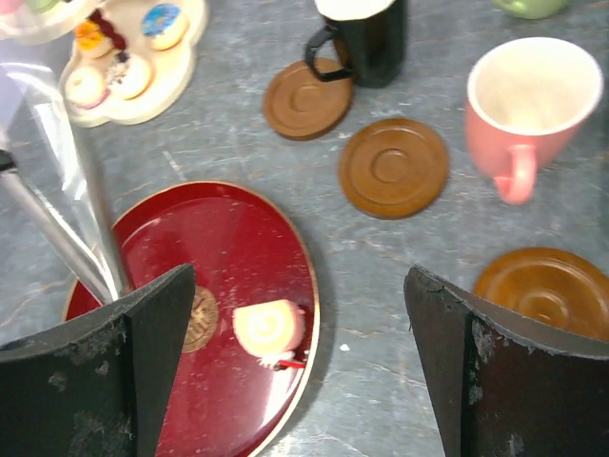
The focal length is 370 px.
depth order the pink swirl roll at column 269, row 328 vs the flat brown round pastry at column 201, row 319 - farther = the flat brown round pastry
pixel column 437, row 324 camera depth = 11.5 cm
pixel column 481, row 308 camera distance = 9.7 cm
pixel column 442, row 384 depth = 11.2 cm
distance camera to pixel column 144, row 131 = 51.7 cm
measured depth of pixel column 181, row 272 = 13.6 cm
